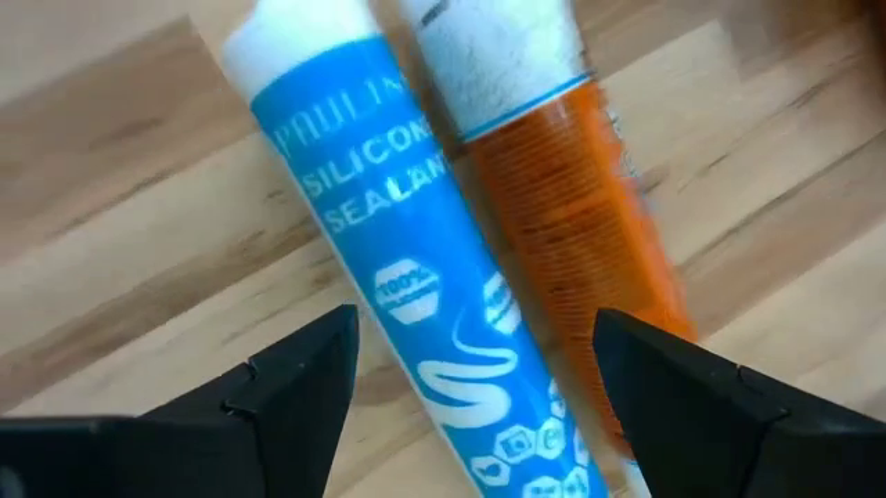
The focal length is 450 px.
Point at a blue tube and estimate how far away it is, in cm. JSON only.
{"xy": [339, 116], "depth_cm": 10.8}
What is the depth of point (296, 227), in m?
0.15
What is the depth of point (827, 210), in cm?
19.4
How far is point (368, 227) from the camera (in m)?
0.12
